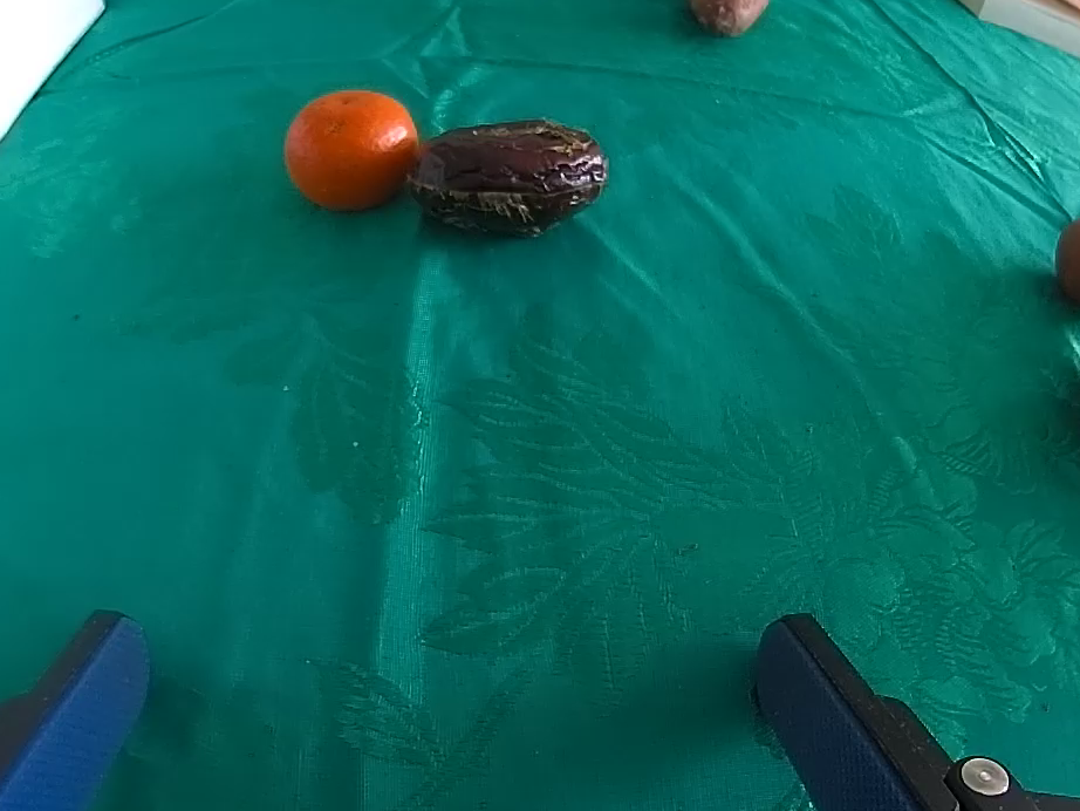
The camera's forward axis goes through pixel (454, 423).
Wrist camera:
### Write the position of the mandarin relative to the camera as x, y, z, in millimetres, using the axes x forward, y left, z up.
(149, 22, 57)

